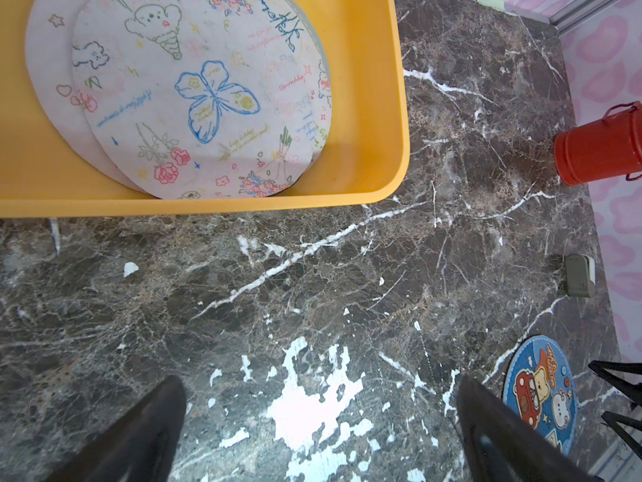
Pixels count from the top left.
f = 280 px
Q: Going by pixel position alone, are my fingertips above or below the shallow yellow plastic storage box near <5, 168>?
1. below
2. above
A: 1.
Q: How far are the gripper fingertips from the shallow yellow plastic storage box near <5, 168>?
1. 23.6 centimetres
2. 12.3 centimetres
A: 1.
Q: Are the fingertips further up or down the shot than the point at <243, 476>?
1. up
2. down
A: 1.
